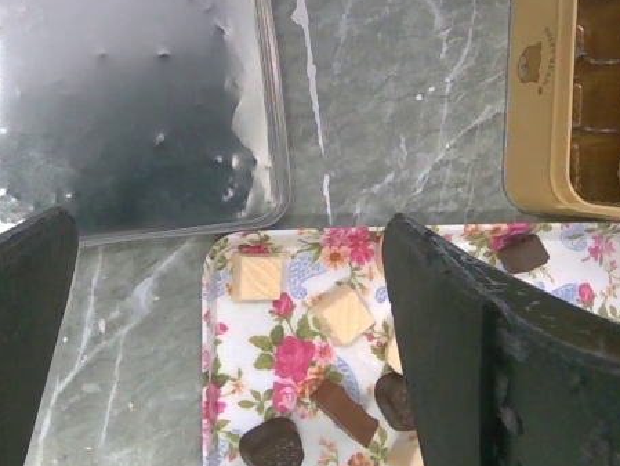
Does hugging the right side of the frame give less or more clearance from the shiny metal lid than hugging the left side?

More

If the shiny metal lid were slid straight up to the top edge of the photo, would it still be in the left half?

Yes

